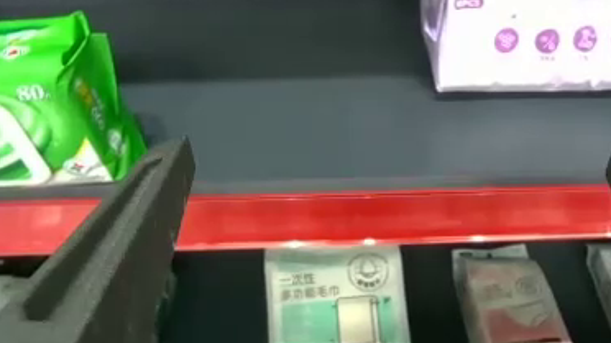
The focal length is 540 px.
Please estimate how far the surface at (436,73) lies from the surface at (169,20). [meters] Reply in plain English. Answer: Close to 0.319m.
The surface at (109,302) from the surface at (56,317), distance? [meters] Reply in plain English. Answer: It's about 0.008m.
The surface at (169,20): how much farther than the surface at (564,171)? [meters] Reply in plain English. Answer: The gap is 0.250m.
